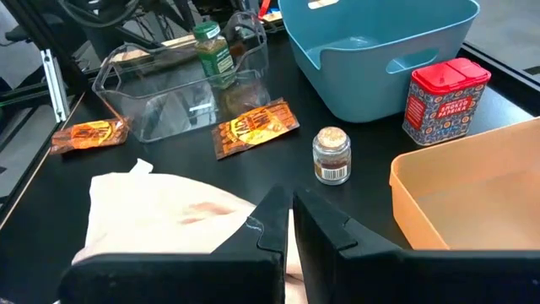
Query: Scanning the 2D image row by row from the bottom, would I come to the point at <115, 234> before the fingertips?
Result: Yes.
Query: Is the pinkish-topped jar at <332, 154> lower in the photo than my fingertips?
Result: No.
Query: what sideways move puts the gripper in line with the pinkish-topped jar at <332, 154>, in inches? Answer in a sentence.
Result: The arm's lateral step to align the jaws with the pinkish-topped jar at <332, 154> is 2.1in to the right.
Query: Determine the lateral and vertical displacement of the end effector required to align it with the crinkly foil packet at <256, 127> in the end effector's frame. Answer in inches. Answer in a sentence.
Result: To center the crinkly foil packet at <256, 127> on the tool axis, the gripper moves 1.2in to the left and 2.1in down.
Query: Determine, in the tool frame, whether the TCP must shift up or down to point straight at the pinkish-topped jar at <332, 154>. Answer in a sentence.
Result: To aim directly at the pinkish-topped jar at <332, 154>, the end effector must shift, in its own frame, down.
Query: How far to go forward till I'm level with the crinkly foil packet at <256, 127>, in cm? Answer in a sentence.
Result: For the fingertips to be even with the crinkly foil packet at <256, 127>, the arm must advance 28.7cm.
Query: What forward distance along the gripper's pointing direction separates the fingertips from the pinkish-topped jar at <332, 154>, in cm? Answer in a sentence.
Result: The pinkish-topped jar at <332, 154> lies ahead of the gripper tips, along the gripper axis, by 16.6cm.
